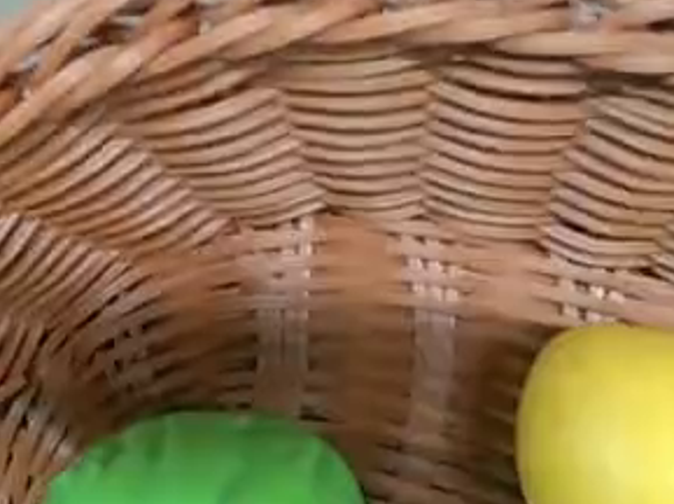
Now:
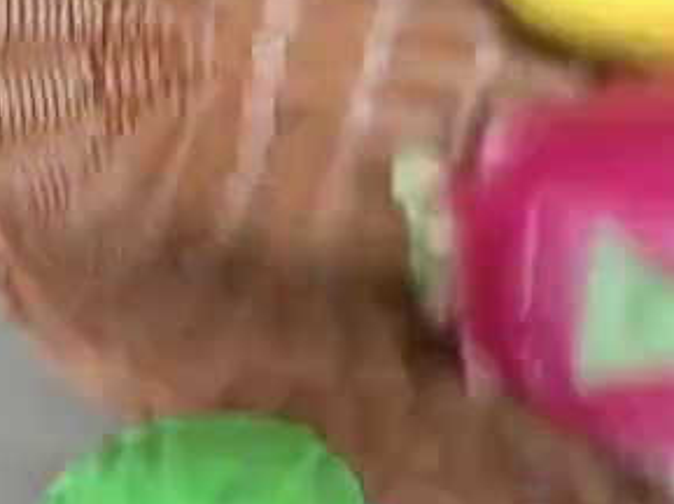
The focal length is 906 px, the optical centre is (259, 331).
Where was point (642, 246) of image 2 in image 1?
out of view
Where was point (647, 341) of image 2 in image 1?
out of view
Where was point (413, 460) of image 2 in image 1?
out of view
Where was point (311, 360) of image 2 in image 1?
out of view
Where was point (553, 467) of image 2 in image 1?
out of view
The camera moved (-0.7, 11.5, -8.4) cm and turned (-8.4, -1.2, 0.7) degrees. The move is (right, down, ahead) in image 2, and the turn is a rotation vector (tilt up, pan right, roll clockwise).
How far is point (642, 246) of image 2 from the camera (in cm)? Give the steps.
Match in image 1: out of view, so can't triangulate
Depth by eye ≈ 18.7 cm
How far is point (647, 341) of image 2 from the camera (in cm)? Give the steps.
Match in image 1: out of view, so can't triangulate
Depth by eye ≈ 18.5 cm
